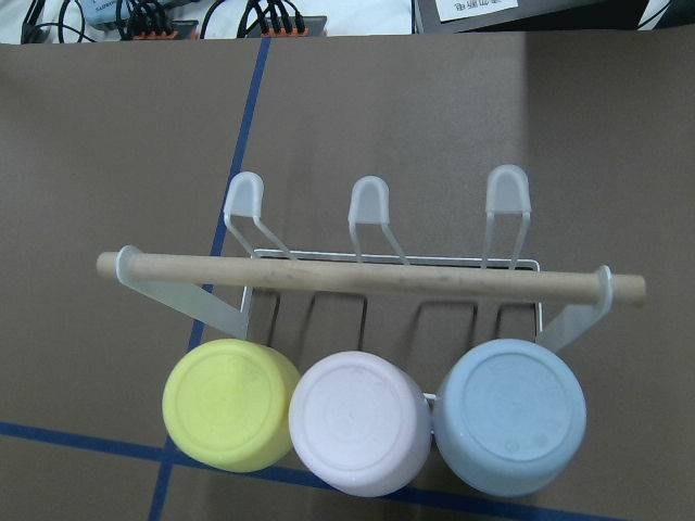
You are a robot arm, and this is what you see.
[request] Compute the depth of the spot at pixel <184, 182> in camera coordinates. Tell me briefly.
[reply] The spot at pixel <184, 182> appears at a camera distance of 46.9 cm.
[request] From where the camera is, is the spot at pixel <60, 162> the more distant one compared to the spot at pixel <379, 419>? Return a boolean.
[reply] True
[request] How far is the spot at pixel <467, 274> from where the picture was taken? Tell me briefly.
[reply] The spot at pixel <467, 274> sits 21.5 cm from the camera.
